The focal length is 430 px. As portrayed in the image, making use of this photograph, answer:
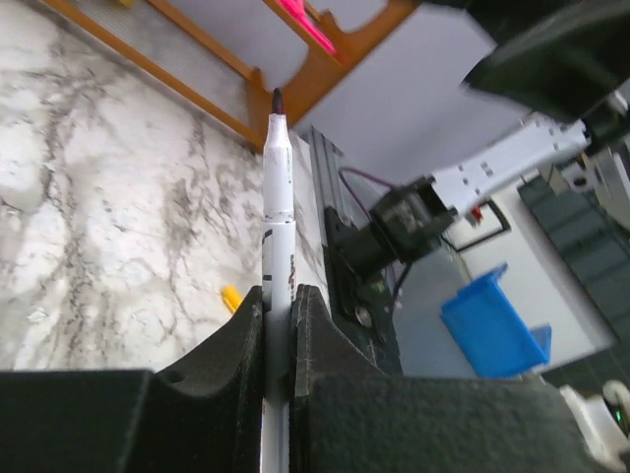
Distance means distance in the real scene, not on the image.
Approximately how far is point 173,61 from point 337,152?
0.363m

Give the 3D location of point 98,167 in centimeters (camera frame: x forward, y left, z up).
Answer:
(34.2, 17.6, 5.6)

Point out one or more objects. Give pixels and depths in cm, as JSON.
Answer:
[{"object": "thin white pen", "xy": [280, 207], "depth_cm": 11.8}]

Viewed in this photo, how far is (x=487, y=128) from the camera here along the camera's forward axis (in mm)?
832

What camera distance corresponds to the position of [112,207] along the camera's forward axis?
329 mm

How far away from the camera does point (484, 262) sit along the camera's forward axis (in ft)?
8.791

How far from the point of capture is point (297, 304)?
0.120 meters

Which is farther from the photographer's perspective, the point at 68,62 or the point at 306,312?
the point at 68,62

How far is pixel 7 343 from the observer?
0.721 ft

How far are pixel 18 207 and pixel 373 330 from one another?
0.391 metres

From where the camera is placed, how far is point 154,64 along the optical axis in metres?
0.459

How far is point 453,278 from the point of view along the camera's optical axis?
0.945 metres

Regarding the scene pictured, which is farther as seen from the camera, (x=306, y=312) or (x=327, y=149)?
(x=327, y=149)

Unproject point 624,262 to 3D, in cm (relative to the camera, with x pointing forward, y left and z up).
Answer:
(217.7, -156.6, -13.3)

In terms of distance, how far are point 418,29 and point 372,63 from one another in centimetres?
8.7

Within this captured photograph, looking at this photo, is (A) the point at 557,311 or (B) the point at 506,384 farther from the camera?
(A) the point at 557,311

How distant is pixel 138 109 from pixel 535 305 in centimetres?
243.1

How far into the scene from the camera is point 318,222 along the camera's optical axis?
59.7 cm
